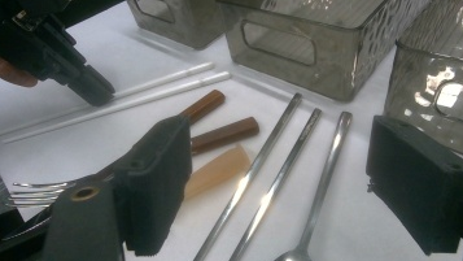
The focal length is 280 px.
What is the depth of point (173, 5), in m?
0.335
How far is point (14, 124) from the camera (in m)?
0.313
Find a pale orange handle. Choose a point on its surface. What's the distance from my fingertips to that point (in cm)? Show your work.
Where the fingertips would meet: pixel (276, 129), depth ≈ 11.2 cm
Pale orange handle: pixel (215, 172), depth ≈ 21.8 cm
Ahead = object depth - fingertip depth = 21.8 - 11.2 = 10.6 cm
Right of the fingertips ≈ -3.8 cm
Down from the fingertips ≈ 3.9 cm
Total distance = √(ahead² + right² + down²) = √(10.6² + (-3.8)² + 3.9²) = 11.9 cm
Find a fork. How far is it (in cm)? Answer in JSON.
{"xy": [31, 194], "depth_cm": 24.0}
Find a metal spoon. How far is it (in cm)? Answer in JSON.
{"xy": [319, 196], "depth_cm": 19.5}
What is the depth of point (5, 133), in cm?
30.3
